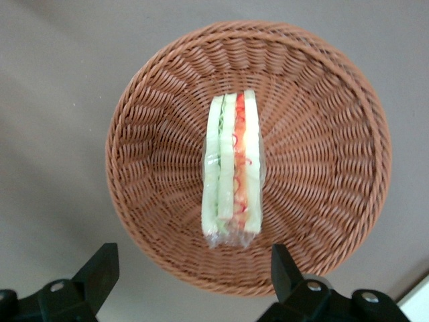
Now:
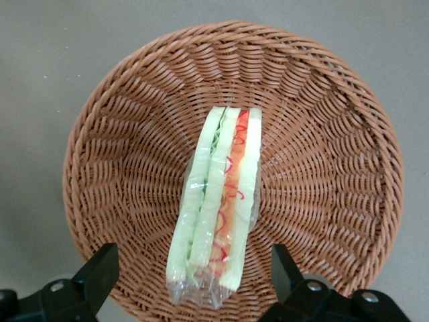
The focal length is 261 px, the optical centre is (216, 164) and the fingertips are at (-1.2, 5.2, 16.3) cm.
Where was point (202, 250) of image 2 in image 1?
[226, 205]
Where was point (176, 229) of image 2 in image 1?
[203, 197]
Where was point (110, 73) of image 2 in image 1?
[126, 89]
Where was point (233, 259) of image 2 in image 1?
[251, 209]
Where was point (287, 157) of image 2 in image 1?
[286, 126]
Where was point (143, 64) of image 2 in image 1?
[150, 75]
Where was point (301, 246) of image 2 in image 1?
[314, 199]
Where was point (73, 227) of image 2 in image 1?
[123, 218]
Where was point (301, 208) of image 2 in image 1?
[307, 167]
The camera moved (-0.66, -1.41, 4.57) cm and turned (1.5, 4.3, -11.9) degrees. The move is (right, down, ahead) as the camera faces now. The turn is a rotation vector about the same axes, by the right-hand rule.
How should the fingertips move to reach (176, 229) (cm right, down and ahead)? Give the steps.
Match in image 1: (203, 197)
Lens distortion: small
Corrected for the turn = (203, 197) rotated by (-1.5, -4.3, 11.9) degrees = (176, 199)
Parallax in y = 199 - 229 = -30 px
Pixels from centre = 199 - 164 = 35 px
Depth = (focal length · move down - pixels from centre · move ahead) / parallax = (261 · (-1.41) - 35 · 4.57) / (-30) = (-368.01 - 159.95) / (-30) = -527.96 / (-30) = 17.6 cm
Right of the camera = (x - centre x) · depth / focal length = (176 - 216) · 17.6 / 261 = -2.7 cm
Down from the camera = (y - centre y) · depth / focal length = (229 - 164) · 17.6 / 261 = 4.4 cm
From the fingertips = (right, down, depth) - fingertips = (-2.7, 4.4, 17.6) - (-1.2, 5.2, 16.3) = (-1.5, -0.8, 1.3) cm
Would closing now pinch that exact spot? maybe
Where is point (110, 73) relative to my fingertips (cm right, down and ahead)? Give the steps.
Match in image 1: (126, 89)
Lens distortion: small
Corrected for the turn = (126, 89) rotated by (-1.5, -4.3, 11.9) degrees = (122, 75)
Parallax in x = 122 - 110 = 12 px
Pixels from centre = 122 - 216 = -94 px
Depth = (focal length · move right - pixels from centre · move ahead) / parallax = (261 · (-0.66) - (-94) · 4.57) / 12 = (-172.26 - (-429.58)) / 12 = 257.32 / 12 = 21.4 cm
Right of the camera = (x - centre x) · depth / focal length = (110 - 216) · 21.4 / 261 = -8.7 cm
Down from the camera = (y - centre y) · depth / focal length = (73 - 164) · 21.4 / 261 = -7.5 cm
From the fingertips = (right, down, depth) - fingertips = (-8.7, -7.5, 21.4) - (-1.2, 5.2, 16.3) = (-7.5, -12.7, 5.1) cm
Would closing now pinch that exact spot? no
